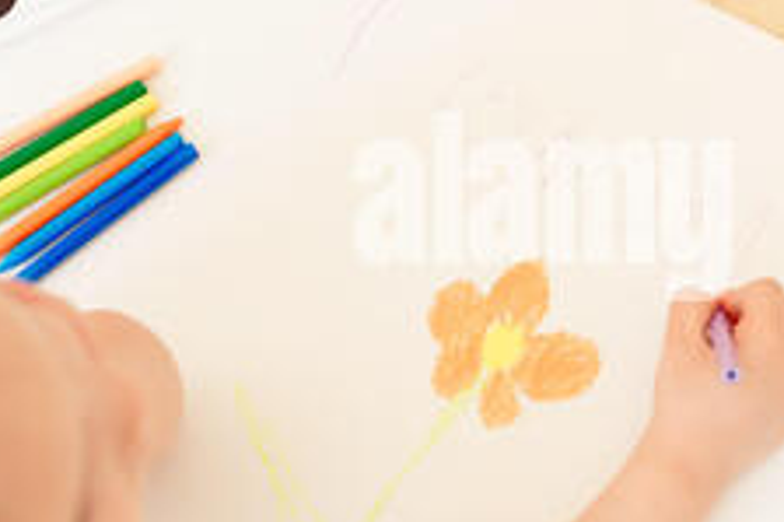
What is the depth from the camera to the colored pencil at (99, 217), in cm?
68.8
